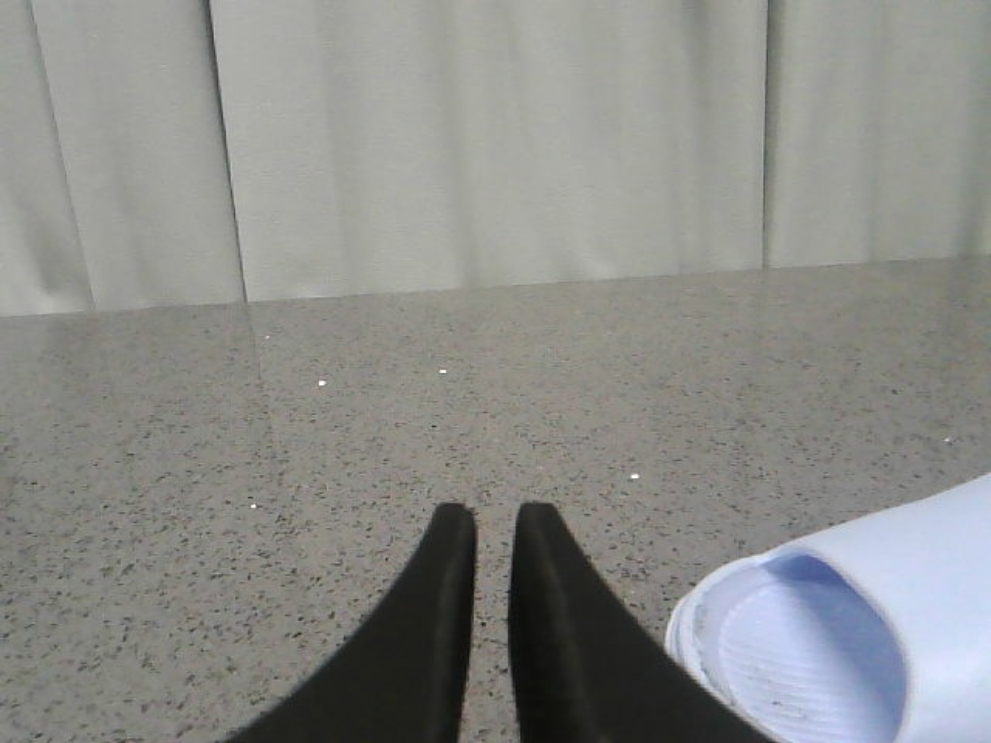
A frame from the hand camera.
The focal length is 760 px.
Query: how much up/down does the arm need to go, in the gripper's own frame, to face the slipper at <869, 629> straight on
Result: down by 8.4 cm
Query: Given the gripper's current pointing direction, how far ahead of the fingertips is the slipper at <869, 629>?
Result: 8.0 cm
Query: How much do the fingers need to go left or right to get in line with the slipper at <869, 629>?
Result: right by 10.9 cm
